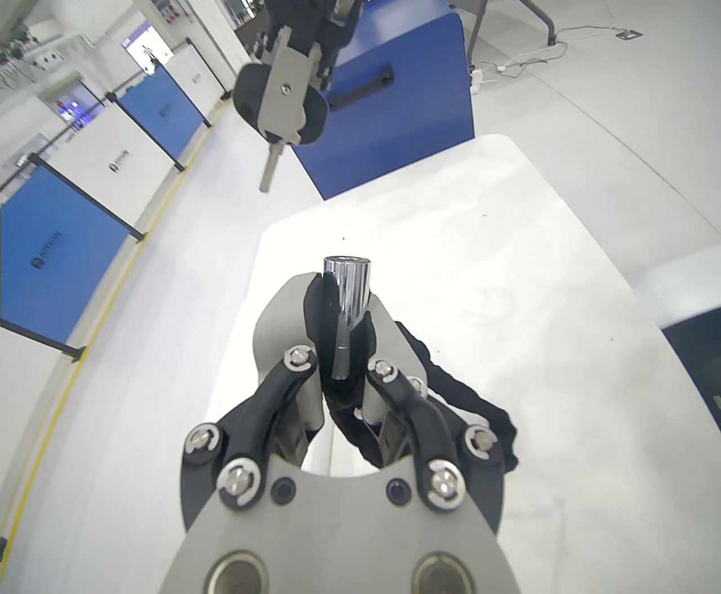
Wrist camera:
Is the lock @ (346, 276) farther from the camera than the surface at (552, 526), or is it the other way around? surface at (552, 526)
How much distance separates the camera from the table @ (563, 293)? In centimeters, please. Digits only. 32.3
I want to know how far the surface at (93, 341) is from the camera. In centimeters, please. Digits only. 227.5
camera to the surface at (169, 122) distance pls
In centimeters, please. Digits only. 370.8
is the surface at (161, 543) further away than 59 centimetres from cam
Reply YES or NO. YES
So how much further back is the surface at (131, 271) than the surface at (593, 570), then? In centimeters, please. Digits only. 247.6
